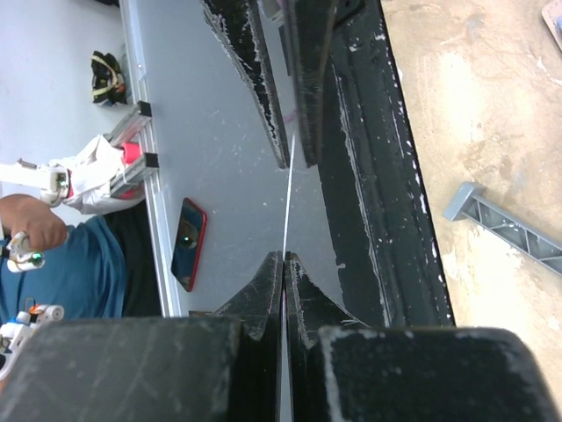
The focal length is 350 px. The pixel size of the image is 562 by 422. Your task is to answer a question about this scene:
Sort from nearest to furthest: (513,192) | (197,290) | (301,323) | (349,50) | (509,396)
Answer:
(509,396), (301,323), (513,192), (349,50), (197,290)

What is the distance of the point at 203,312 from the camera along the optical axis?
59.2 centimetres

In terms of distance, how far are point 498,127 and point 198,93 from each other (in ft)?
1.473

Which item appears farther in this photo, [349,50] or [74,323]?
[349,50]

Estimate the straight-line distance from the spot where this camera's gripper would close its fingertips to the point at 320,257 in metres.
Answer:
0.255

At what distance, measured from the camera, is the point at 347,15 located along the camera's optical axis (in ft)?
1.157

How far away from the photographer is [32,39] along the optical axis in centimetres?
204.7

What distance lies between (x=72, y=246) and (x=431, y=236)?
2.986 feet

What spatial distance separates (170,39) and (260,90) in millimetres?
610

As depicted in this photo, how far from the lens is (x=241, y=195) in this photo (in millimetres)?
498

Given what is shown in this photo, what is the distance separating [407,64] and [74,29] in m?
2.647

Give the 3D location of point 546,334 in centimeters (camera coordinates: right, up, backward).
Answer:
(19.3, -8.8, -25.4)

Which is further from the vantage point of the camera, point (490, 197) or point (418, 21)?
point (418, 21)

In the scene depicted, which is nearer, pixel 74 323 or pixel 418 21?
pixel 74 323

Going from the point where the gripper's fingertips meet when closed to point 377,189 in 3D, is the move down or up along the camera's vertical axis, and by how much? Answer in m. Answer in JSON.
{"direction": "up", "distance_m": 0.045}

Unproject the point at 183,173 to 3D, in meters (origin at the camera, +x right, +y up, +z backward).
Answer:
(-0.187, 0.076, -0.615)

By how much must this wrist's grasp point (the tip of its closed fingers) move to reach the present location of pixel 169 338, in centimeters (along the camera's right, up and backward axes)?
(-1.0, 0.6, 11.7)

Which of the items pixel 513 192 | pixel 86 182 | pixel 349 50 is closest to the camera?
pixel 513 192

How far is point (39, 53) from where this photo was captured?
6.731 feet

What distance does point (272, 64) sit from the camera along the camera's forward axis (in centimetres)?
43.8

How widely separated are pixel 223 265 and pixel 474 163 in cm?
38.1

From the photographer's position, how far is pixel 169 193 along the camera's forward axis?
65.6cm

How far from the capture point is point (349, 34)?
0.358 metres

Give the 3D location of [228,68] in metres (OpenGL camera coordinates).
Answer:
(-0.087, 0.217, -0.505)

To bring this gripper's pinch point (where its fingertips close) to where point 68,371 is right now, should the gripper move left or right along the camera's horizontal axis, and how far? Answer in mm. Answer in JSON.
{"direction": "left", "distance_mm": 18}

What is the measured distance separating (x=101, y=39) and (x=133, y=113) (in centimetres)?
213.1

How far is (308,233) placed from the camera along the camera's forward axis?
1.347 ft
